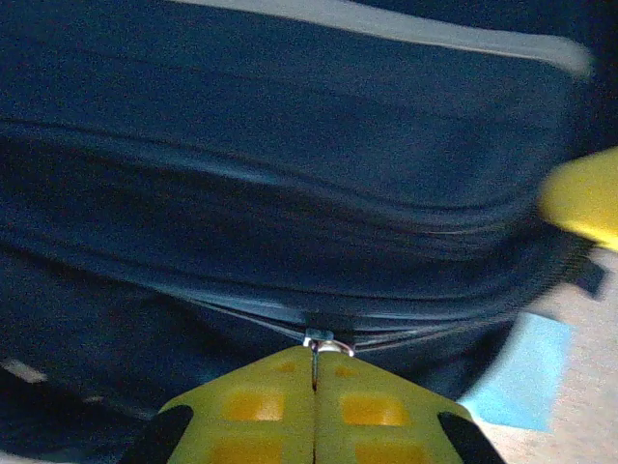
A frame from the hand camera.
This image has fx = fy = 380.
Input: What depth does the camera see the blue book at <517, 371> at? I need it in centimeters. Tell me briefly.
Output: Roughly 25 cm from the viewpoint.
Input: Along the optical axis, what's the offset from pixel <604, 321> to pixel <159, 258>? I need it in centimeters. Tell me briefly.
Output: Something like -18 cm.
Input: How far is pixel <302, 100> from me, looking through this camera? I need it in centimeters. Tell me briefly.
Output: Depth: 11 cm.
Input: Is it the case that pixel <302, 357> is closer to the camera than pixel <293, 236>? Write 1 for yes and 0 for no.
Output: 1
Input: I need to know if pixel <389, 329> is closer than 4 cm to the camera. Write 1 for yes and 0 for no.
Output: 0
